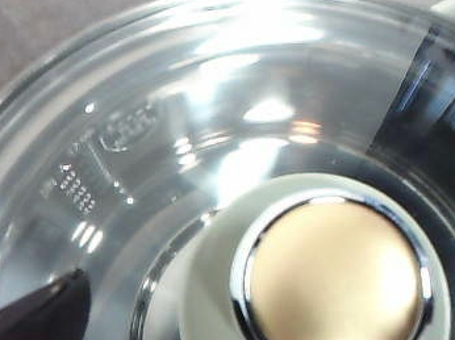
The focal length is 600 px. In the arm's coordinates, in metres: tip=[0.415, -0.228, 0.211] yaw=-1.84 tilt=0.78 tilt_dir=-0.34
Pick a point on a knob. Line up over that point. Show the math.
Knob: pixel (330, 307)
Where the gripper would land: (290, 285)
Gap right in the picture ≈ 0.009 m
Gap up in the picture ≈ -0.006 m
Picture right, in the arm's axes = (cos(yaw), sin(yaw)) = (cos(-1.84), sin(-1.84)) = (-0.266, -0.964)
Picture up, in the arm's axes = (-sin(yaw), cos(yaw)) = (0.964, -0.266)
Move = gap right × picture right + gap up × picture up = 0.009 × (-0.266, -0.964) + (-0.006) × (0.964, -0.266) = (-0.008, -0.007) m
New position = tip + move = (0.415, -0.228) + (-0.008, -0.007) = (0.407, -0.235) m
Distance to move = √((-0.008)² + (-0.007)²) = 0.011 m
Lined up to begin with (within 0.02 m)? 0.011 < 0.02, so yes
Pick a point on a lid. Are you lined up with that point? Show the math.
Lid: pixel (150, 138)
Where the gripper would land: (290, 285)
Gap right in the picture ≈ -0.048 m
Gap up in the picture ≈ 0.074 m
Picture right, in the arm's axes = (cos(yaw), sin(yaw)) = (cos(-1.84), sin(-1.84)) = (-0.266, -0.964)
Picture up, in the arm's axes = (-sin(yaw), cos(yaw)) = (0.964, -0.266)
Move = gap right × picture right + gap up × picture up = -0.048 × (-0.266, -0.964) + 0.074 × (0.964, -0.266) = (0.084, 0.027) m
New position = tip + move = (0.415, -0.228) + (0.084, 0.027) = (0.499, -0.201) m
Distance to move = √(0.084² + 0.027²) = 0.088 m
Lined up (within 0.02 m)? 0.088 ≥ 0.02, so no
